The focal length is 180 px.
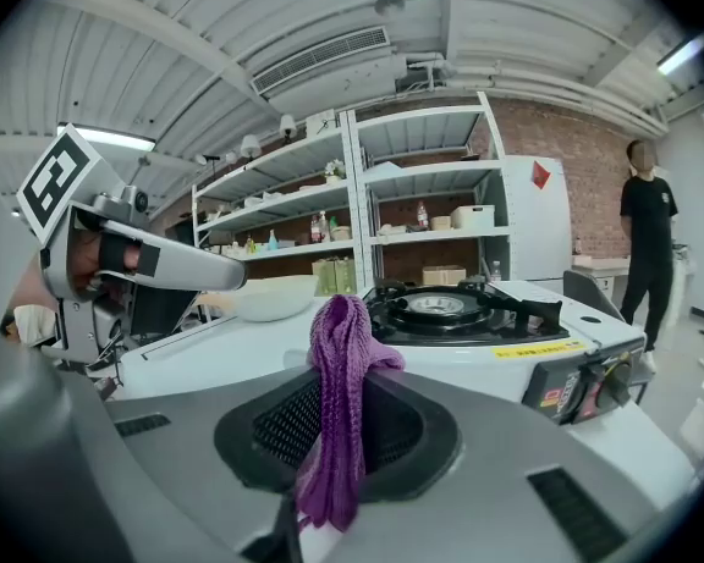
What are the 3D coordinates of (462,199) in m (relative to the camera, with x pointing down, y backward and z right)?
(-0.751, -1.506, 1.038)

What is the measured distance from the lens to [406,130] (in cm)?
115.6

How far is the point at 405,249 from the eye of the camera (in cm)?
176.0

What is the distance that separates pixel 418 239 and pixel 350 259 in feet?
1.598

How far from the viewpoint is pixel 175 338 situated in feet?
1.090

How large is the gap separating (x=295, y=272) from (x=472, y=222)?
1828 mm

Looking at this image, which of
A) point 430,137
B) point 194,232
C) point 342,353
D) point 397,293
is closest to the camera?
point 342,353

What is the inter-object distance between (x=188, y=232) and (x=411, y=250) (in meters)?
2.922

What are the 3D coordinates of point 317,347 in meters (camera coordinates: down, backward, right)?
(0.037, -0.100, -0.019)

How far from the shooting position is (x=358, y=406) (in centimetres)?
8.7

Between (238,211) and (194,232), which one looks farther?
(194,232)

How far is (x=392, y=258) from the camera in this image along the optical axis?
1.801 meters

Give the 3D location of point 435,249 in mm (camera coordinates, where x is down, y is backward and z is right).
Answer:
(-298, -1678, 800)

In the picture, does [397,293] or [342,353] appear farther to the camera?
[397,293]

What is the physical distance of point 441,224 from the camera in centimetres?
109.7

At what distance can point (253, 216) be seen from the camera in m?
1.663

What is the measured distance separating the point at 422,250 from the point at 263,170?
173.5 centimetres

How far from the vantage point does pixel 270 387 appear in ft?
0.232

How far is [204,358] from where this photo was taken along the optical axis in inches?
10.44

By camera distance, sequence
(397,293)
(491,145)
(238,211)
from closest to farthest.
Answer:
1. (397,293)
2. (491,145)
3. (238,211)

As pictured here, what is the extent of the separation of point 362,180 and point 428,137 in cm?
79.6

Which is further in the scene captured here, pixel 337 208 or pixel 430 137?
pixel 337 208

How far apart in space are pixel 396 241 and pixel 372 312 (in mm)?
1007
